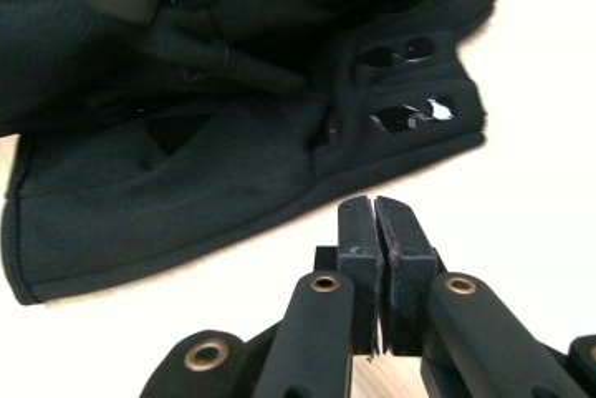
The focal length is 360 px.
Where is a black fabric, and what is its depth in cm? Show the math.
Position in the image: (211, 116)
Edge pixels: (17, 151), (459, 151)
Size in pixels = 459 - 17 = 442 px
True size ≈ 19.2 cm
Distance from the camera = focal length × true size / size in pixels = 360 × 19.2 / 442 = 15.6 cm
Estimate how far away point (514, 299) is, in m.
0.12
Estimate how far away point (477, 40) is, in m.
0.17
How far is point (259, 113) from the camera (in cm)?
15.3
